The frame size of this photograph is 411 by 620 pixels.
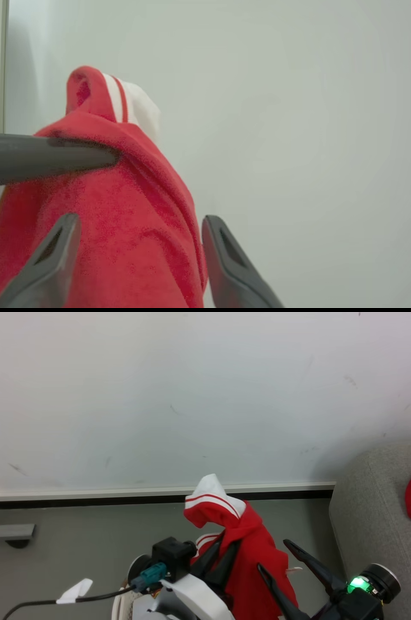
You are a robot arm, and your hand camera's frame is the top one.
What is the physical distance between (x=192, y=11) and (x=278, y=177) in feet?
1.220

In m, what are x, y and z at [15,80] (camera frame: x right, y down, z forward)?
(-0.620, -0.248, 0.969)

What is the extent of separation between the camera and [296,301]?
619 millimetres

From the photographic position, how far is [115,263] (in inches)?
4.69

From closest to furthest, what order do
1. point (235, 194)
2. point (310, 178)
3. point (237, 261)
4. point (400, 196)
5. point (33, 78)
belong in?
point (237, 261) → point (400, 196) → point (310, 178) → point (235, 194) → point (33, 78)

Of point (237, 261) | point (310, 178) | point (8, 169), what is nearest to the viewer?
point (237, 261)

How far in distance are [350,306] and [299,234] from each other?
0.509ft

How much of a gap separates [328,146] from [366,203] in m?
0.112

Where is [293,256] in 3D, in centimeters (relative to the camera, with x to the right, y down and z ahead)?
(16.8, 19.8, 61.7)

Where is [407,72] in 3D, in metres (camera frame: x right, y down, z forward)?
(0.292, -0.116, 0.529)

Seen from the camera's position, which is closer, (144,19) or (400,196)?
(400,196)

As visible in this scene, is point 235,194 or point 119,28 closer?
point 235,194

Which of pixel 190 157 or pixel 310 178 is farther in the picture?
pixel 190 157

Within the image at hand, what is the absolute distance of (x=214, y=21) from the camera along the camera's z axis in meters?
0.659

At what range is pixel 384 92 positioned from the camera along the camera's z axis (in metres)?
0.543

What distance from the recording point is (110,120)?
0.151m

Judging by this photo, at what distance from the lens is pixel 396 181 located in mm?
540

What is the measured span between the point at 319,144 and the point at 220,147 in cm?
18.3

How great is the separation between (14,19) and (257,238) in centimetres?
93.3

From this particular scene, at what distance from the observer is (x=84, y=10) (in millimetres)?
810

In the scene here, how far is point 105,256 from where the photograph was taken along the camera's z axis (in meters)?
0.120

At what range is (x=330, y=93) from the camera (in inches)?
22.66
